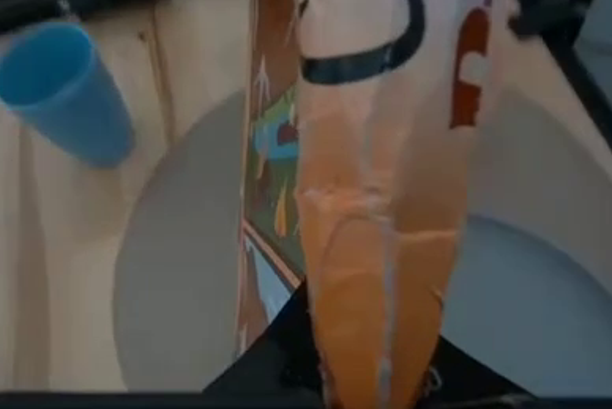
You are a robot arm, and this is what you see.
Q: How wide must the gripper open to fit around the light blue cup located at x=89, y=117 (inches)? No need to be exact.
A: About 3 in.
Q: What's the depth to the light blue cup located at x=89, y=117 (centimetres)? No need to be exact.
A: About 38 cm.
